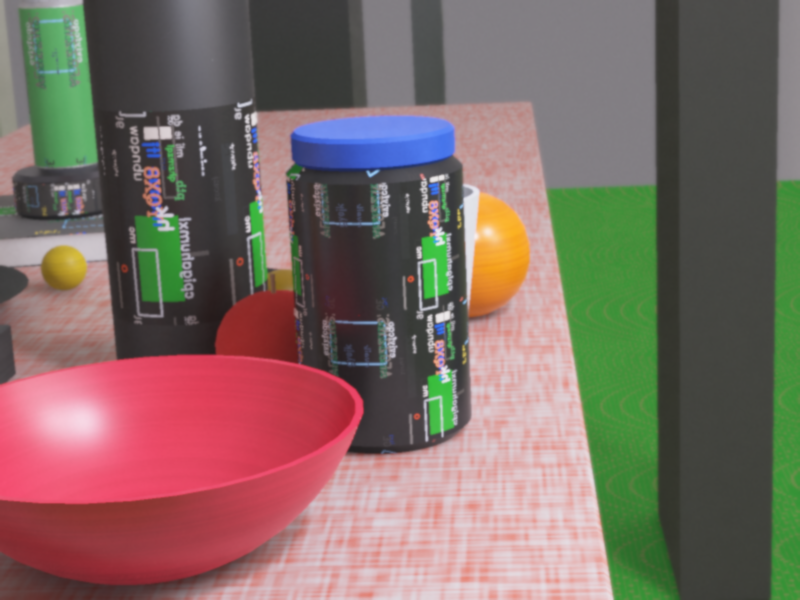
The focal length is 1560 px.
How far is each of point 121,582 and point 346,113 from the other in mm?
1393

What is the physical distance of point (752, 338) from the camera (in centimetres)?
207.8

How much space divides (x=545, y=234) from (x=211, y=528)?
67.2 cm

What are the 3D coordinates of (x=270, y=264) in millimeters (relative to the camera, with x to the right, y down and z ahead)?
(-95, -26, 1151)

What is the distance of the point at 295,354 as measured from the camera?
79.5 cm

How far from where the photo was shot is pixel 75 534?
56.4 centimetres

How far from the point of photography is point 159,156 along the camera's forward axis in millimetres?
817

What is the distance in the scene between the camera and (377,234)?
2.339 ft

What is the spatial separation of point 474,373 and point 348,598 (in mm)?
288

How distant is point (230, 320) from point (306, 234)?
3.95 inches

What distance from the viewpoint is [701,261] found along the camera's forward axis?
2.056 metres

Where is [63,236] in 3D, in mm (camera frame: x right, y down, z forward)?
(-254, -48, 1181)

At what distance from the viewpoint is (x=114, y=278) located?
0.853 meters

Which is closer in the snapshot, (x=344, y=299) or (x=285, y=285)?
(x=344, y=299)

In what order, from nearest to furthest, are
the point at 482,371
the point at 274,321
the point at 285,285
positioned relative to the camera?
1. the point at 274,321
2. the point at 482,371
3. the point at 285,285

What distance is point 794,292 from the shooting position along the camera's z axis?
12.434ft

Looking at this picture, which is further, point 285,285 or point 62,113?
point 62,113
